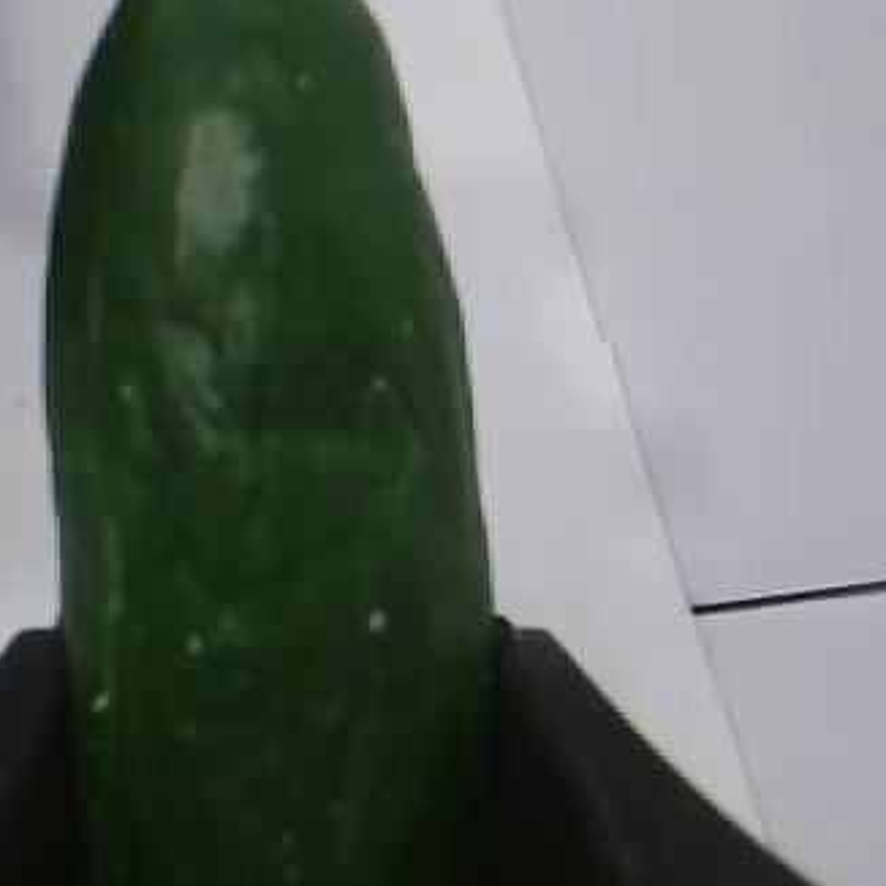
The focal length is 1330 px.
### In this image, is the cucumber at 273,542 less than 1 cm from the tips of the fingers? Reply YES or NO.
NO

